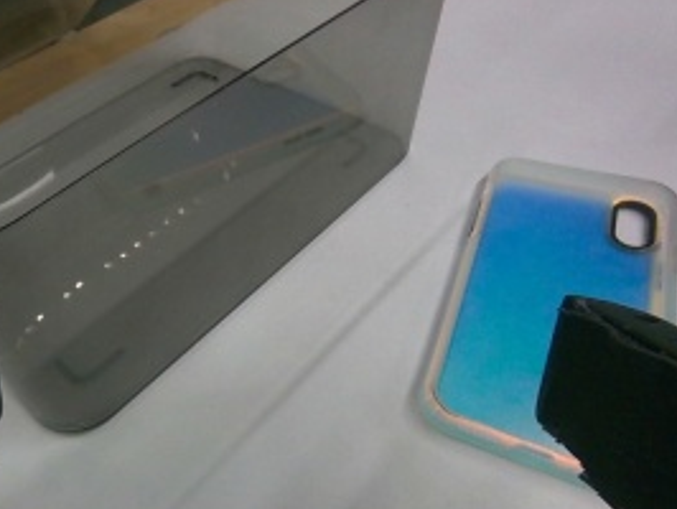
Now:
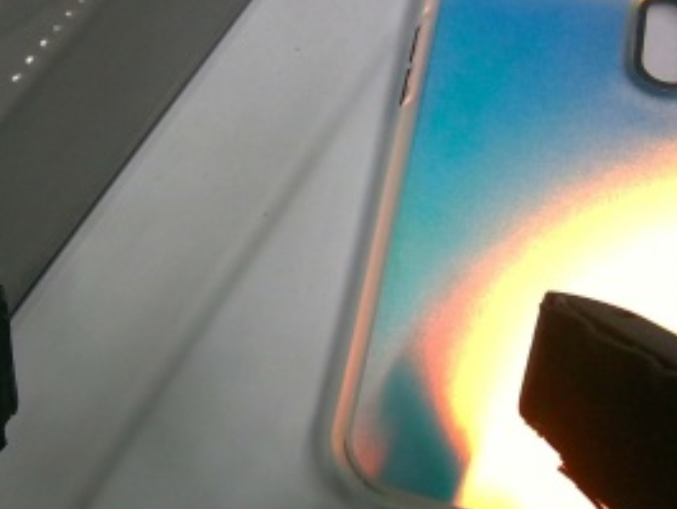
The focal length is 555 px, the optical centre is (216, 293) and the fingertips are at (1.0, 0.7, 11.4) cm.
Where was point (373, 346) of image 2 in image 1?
[451, 348]
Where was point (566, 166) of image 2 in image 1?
[569, 281]
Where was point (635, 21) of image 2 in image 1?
[611, 214]
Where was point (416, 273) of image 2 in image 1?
[477, 319]
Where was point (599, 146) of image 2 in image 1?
[589, 273]
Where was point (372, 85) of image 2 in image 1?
[452, 228]
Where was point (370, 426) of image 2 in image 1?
[448, 386]
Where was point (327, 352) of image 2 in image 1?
[420, 355]
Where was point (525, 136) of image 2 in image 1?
[544, 262]
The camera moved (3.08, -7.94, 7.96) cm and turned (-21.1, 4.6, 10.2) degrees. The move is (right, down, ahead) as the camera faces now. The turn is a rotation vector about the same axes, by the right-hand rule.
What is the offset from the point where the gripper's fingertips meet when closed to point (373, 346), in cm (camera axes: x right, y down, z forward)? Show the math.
Match in image 1: (451, 348)
Lens distortion: small
Corrected for the turn = (451, 348) rotated by (21.1, -4.6, -10.2) degrees = (397, 102)
Shift in y = 102 - 346 = -244 px
Pixels from centre = 102 - 293 = -191 px
Depth = (focal length × move down - pixels from centre × move ahead) / shift = (555 × (-7.94) - (-191) × 7.96) / (-244) = (-4406.7 - (-1520.36)) / (-244) = -2886.34 / (-244) = 11.8 cm
Right of the camera = (x - centre x) × depth / focal length = (373 - 216) × 11.8 / 555 = 3.3 cm
Down from the camera = (y - centre y) × depth / focal length = (346 - 293) × 11.8 / 555 = 1.1 cm
From the fingertips = (right, down, depth) - fingertips = (3.3, 1.1, 11.8) - (1.0, 0.7, 11.4) = (2.3, 0.4, 0.4) cm
Would the fingertips close on that exact spot? maybe
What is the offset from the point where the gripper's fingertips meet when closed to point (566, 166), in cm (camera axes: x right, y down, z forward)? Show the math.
Match in image 1: (569, 281)
Lens distortion: small
Corrected for the turn = (569, 281) rotated by (21.1, -4.6, -10.2) degrees = (514, 7)
Shift in y = 7 - 166 = -159 px
Pixels from centre = 7 - 293 = -286 px
Depth = (focal length × move down - pixels from centre × move ahead) / shift = (555 × (-7.94) - (-286) × 7.96) / (-159) = (-4406.7 - (-2276.56)) / (-159) = -2130.14 / (-159) = 13.4 cm
Right of the camera = (x - centre x) × depth / focal length = (566 - 216) × 13.4 / 555 = 8.5 cm
Down from the camera = (y - centre y) × depth / focal length = (166 - 293) × 13.4 / 555 = -3.1 cm
From the fingertips = (right, down, depth) - fingertips = (8.5, -3.1, 13.4) - (1.0, 0.7, 11.4) = (7.5, -3.8, 2.0) cm
Would the fingertips close on that exact spot? no
